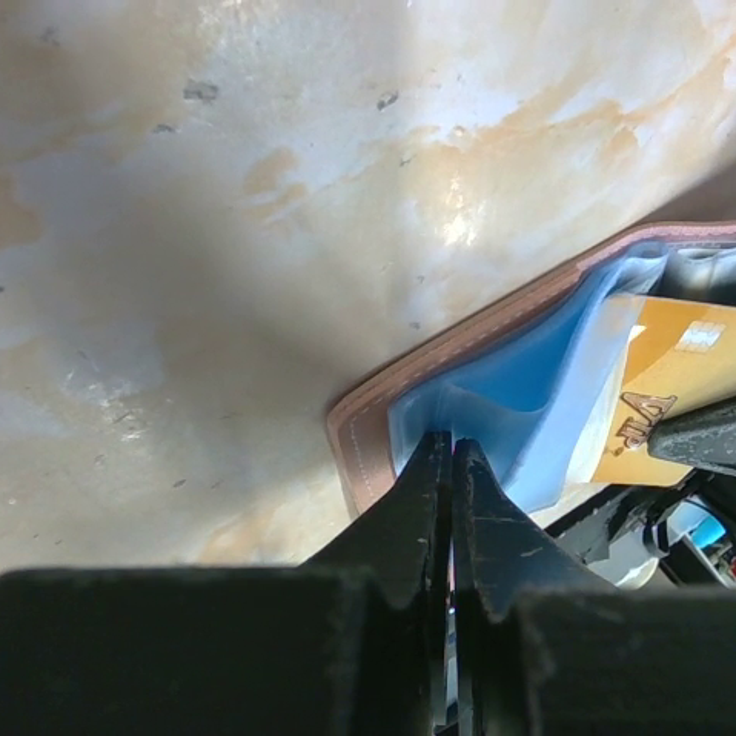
[INFO] the yellow card @ column 712, row 352 offset from gripper (L/R) (cm; use signs: + is left): -6.5
[INFO] measured fingertip distance to the wallet @ column 498, row 383 (cm): 2.3
[INFO] the yellow card @ column 712, row 352 forward separation from fingertips along the gripper's axis (cm): 2.7
